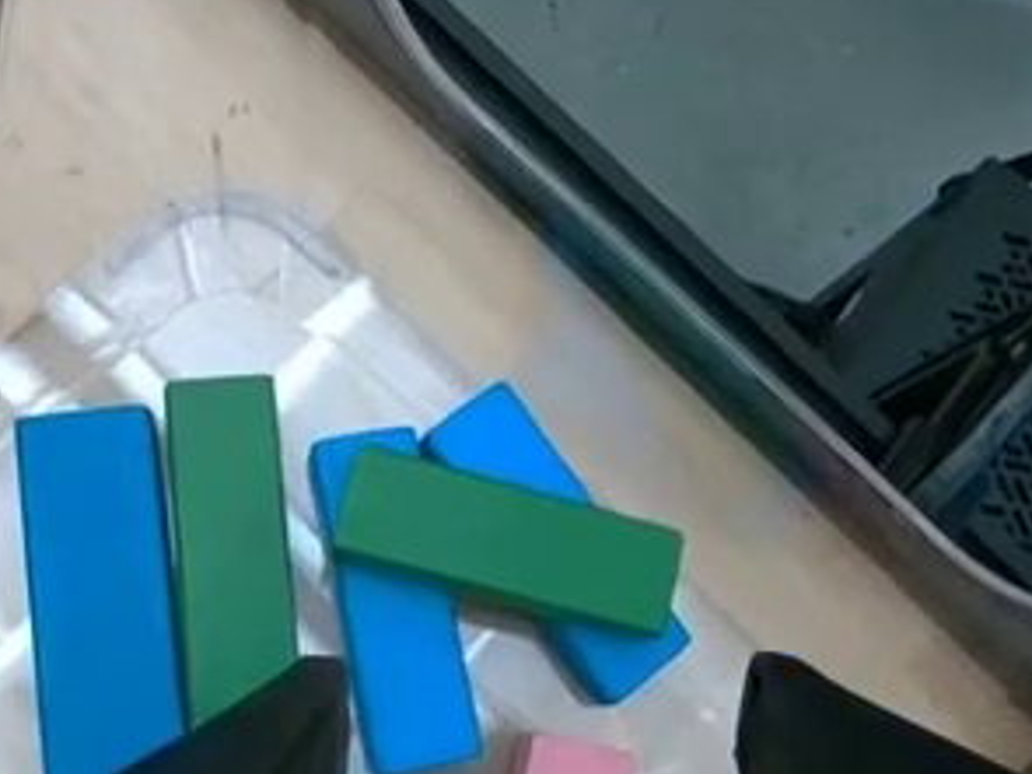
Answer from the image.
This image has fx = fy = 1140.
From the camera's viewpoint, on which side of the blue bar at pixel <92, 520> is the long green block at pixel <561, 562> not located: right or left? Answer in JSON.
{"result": "left"}
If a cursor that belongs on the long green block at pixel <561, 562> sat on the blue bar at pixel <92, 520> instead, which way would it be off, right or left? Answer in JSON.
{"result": "left"}
